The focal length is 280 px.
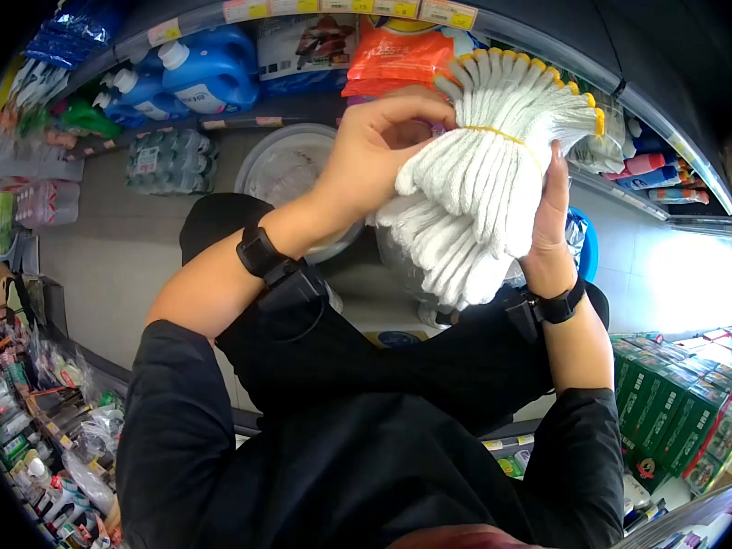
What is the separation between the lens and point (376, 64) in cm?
41.1

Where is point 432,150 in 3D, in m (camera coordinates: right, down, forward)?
(0.046, -0.087, 0.181)

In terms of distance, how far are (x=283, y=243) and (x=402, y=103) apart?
15.3 cm

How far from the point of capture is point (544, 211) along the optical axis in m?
0.218

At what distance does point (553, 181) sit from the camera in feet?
0.622

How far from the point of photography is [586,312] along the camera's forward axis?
0.257m

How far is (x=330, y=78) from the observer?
0.549 m

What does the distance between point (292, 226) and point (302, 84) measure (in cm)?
55.2

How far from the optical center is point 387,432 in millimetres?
270

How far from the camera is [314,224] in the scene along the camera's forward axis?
9.12 inches

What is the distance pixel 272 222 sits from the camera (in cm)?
23.9

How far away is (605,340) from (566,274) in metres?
0.128

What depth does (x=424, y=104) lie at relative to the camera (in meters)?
0.178

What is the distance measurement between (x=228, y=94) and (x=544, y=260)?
0.728 meters

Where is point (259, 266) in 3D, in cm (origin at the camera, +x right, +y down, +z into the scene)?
(-10.0, -0.7, 25.2)

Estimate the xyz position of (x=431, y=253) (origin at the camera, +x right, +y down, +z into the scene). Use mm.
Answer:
(48, -15, 200)

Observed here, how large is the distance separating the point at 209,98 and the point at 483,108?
0.630 m
